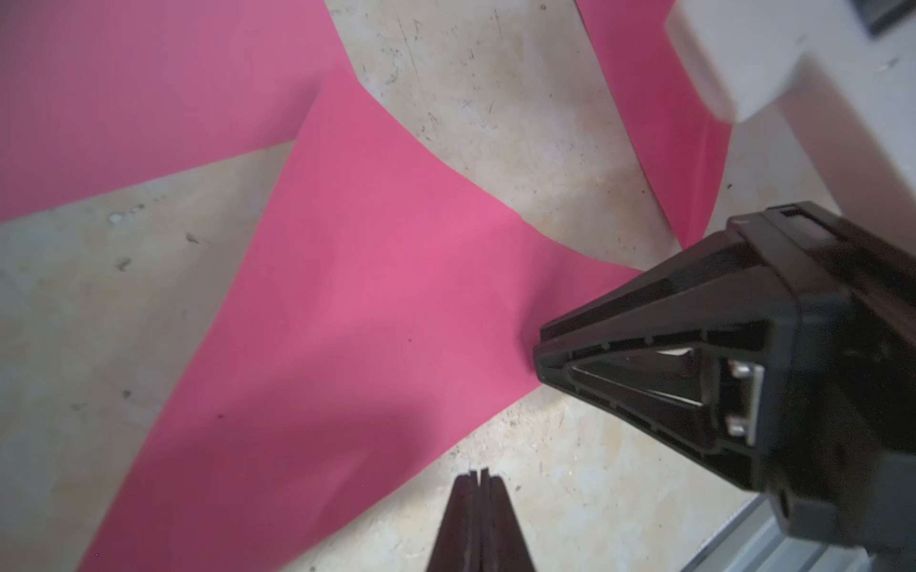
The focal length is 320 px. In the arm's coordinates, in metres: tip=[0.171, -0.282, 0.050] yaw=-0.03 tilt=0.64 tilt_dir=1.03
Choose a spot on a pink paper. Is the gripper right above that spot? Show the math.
Pink paper: pixel (144, 90)
Going straight down, the gripper lands at: (434, 437)
Error right in the picture ≈ -0.097 m
Error up in the picture ≈ 0.114 m
Picture right, in the arm's axes = (cos(yaw), sin(yaw)) = (cos(-0.03), sin(-0.03)) = (1.000, -0.030)
Picture up, in the arm's axes = (-sin(yaw), cos(yaw)) = (0.030, 1.000)
Move = error right * picture right + error up * picture up = -0.097 * (1.000, -0.030) + 0.114 * (0.030, 1.000) = (-0.094, 0.117) m
Goal = tip + move = (0.171, -0.282) + (-0.094, 0.117) = (0.077, -0.165) m
Length of the move = sqrt((-0.094)^2 + 0.117^2) = 0.150 m
Lined up (within 0.02 m)? 0.150 >= 0.02, so no
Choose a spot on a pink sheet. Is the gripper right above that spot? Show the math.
Pink sheet: pixel (399, 287)
Going straight down, the gripper lands at: (434, 437)
Error right in the picture ≈ -0.016 m
Error up in the picture ≈ 0.057 m
Picture right, in the arm's axes = (cos(yaw), sin(yaw)) = (cos(-0.03), sin(-0.03)) = (1.000, -0.030)
Picture up, in the arm's axes = (-sin(yaw), cos(yaw)) = (0.030, 1.000)
Move = error right * picture right + error up * picture up = -0.016 * (1.000, -0.030) + 0.057 * (0.030, 1.000) = (-0.014, 0.057) m
Goal = tip + move = (0.171, -0.282) + (-0.014, 0.057) = (0.157, -0.225) m
Length of the move = sqrt((-0.014)^2 + 0.057^2) = 0.059 m
Lined up (within 0.02 m)? 0.059 >= 0.02, so no
